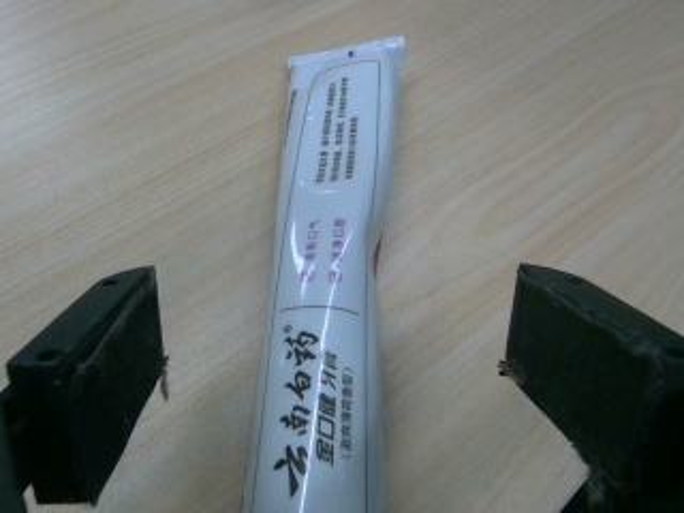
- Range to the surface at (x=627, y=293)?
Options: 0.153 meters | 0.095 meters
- 0.153 meters
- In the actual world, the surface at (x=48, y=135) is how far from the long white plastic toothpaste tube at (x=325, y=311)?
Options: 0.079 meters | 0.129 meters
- 0.129 meters
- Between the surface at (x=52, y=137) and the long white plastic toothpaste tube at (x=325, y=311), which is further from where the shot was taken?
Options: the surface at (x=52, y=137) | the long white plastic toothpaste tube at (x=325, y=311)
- the surface at (x=52, y=137)
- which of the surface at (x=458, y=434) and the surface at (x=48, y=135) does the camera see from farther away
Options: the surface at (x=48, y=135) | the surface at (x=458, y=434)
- the surface at (x=48, y=135)
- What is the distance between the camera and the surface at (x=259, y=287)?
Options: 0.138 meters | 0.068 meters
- 0.138 meters
